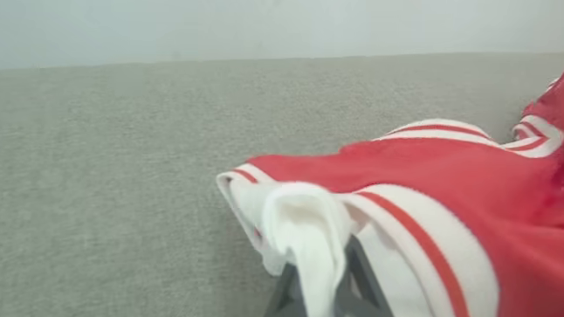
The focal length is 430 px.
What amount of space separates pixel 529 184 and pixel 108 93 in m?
0.24

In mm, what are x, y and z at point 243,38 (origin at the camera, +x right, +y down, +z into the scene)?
(-44, -139, 528)

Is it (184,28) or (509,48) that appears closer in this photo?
(184,28)

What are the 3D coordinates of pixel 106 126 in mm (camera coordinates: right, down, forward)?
(-95, -17, 241)

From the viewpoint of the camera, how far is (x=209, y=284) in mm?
158

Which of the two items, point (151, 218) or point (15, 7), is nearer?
point (151, 218)

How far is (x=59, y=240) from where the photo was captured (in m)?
0.17

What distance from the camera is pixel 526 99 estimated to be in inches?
13.13

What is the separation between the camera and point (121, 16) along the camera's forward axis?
0.47 m

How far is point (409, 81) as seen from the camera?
13.32 inches

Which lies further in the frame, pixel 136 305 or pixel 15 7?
pixel 15 7

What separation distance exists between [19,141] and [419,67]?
30.0 cm

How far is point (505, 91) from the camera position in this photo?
1.117 ft

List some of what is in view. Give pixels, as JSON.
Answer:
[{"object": "white hem", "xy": [310, 250]}]

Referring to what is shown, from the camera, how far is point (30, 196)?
0.19 m

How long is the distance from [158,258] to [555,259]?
139 mm

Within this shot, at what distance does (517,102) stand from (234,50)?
12.83 inches

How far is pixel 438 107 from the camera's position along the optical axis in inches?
11.77
